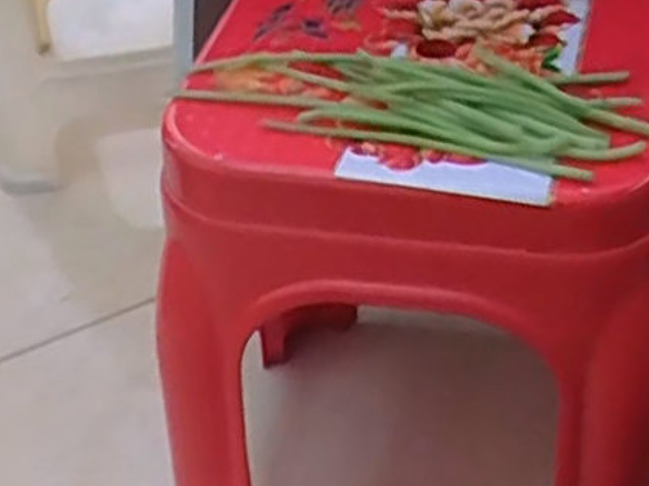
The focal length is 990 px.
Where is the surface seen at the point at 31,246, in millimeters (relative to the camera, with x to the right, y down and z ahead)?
(-351, 6, 1244)

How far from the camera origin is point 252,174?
0.537 meters

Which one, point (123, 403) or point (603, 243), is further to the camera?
point (123, 403)

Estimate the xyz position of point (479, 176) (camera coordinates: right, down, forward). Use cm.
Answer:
(8.2, -3.5, 52.3)

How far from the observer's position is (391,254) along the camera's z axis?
0.538 metres

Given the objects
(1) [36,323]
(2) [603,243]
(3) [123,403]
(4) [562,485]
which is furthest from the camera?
(1) [36,323]

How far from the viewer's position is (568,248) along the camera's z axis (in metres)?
0.515

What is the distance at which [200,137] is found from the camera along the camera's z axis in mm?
557

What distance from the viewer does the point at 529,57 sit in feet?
1.976

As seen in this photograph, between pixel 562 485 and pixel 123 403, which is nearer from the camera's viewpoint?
pixel 562 485

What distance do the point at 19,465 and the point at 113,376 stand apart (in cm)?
12.4

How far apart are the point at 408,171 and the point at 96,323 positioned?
2.256ft

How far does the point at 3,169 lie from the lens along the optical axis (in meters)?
1.317

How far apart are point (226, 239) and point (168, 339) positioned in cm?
9.8

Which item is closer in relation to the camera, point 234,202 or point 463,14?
point 234,202

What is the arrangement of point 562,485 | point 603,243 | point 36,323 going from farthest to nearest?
point 36,323 → point 562,485 → point 603,243

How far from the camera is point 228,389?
2.089 feet

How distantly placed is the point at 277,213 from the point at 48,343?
669 millimetres

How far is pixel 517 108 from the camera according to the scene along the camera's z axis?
0.536 metres

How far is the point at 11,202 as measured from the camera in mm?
1296

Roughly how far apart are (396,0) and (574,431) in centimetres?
30.3

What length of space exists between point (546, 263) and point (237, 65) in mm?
231

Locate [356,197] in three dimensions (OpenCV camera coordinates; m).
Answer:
(0.017, -0.024, 0.527)
